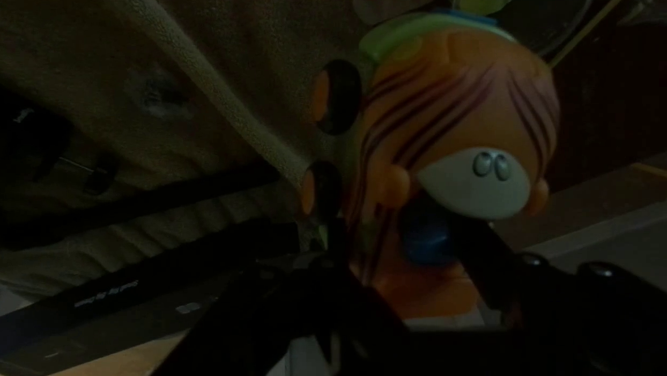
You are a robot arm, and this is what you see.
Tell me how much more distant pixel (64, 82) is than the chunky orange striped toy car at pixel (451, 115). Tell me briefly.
My estimate is 22 cm.
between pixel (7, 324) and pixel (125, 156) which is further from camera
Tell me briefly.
That's pixel (7, 324).
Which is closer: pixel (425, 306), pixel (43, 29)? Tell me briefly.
Pixel (425, 306), by the look of it.
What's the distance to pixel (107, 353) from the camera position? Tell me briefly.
It's roughly 56 cm from the lens.
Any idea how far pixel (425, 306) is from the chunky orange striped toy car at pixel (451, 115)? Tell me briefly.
Estimated: 8 cm.
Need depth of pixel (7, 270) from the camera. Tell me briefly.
It's roughly 49 cm from the lens.
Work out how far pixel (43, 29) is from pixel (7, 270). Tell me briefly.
They're about 33 cm apart.
